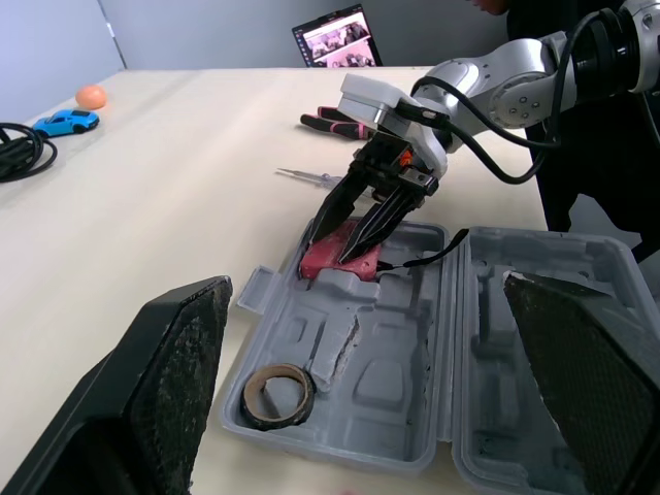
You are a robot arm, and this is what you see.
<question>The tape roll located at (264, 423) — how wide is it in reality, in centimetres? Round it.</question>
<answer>4 cm</answer>
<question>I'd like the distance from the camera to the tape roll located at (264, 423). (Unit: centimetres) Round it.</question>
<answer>22 cm</answer>
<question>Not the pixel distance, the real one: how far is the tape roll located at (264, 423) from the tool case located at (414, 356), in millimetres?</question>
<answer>96 mm</answer>
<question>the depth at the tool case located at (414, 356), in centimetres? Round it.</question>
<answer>25 cm</answer>
